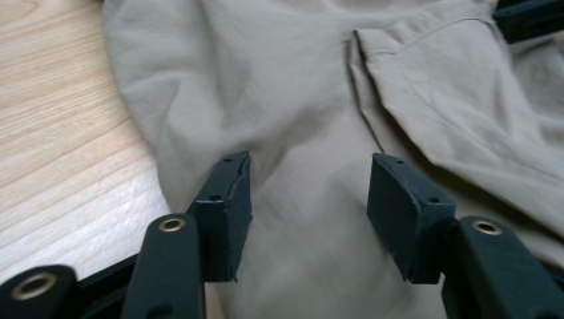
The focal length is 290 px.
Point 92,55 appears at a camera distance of 5.8 in.
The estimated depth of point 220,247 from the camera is 2.8 in.
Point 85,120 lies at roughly 5.1 in from the camera.
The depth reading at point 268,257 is 3.7 in.
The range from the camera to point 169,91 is 5.0 in.
